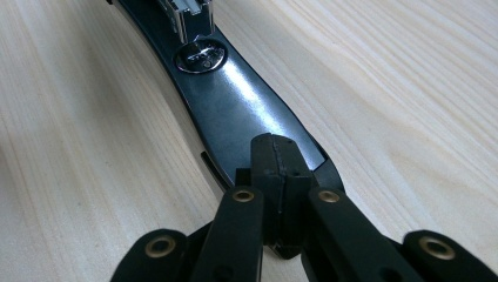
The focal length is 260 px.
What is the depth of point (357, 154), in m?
0.14
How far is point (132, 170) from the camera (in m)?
0.12
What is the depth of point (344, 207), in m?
0.07
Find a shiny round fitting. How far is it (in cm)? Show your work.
Position in the image: (200, 58)
Endpoints: (176, 63), (226, 49)
Apparent span = √((226 - 176)² + (63 - 49)²) = 52 px
Physical span ≈ 2.8 cm
Depth = focal length × physical span / apparent span = 260 × 2.8 / 52 = 14.0 cm
